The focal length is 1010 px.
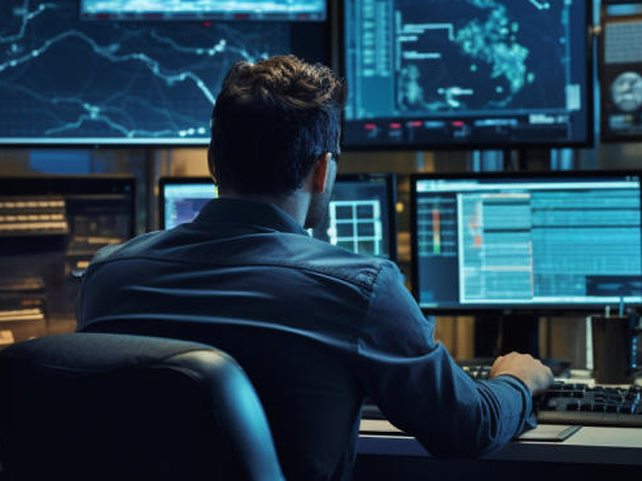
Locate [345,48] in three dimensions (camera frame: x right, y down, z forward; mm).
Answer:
(62, -482, 2531)

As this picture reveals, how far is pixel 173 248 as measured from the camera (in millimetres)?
1361

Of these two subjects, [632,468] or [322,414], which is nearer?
[322,414]

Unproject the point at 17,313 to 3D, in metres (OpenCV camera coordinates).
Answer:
(-0.73, 0.17, 2.52)

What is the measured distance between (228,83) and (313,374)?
1.42 ft

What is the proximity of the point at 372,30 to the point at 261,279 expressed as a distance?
137 cm

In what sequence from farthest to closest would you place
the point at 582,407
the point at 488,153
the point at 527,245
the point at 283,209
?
the point at 488,153 → the point at 527,245 → the point at 582,407 → the point at 283,209

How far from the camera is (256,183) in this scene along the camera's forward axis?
1.40 m

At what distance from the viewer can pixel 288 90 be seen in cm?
139

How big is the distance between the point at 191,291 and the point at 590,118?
1.39 m

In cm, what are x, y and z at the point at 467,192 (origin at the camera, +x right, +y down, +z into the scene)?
(34, -11, 236)

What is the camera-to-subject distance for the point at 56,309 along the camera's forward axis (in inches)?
102

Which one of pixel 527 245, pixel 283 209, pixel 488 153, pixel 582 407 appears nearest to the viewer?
pixel 283 209

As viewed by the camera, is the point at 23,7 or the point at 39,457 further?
the point at 23,7

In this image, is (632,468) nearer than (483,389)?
No

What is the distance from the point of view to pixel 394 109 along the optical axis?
2.50 m

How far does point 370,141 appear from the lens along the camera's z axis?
99.7 inches

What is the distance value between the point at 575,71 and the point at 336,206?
0.66 m

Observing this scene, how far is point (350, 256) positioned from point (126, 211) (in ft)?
4.62

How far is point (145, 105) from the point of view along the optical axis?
256 cm

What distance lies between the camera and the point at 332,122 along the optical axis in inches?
56.9

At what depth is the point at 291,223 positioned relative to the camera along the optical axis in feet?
4.60

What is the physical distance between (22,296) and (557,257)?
1.31 meters
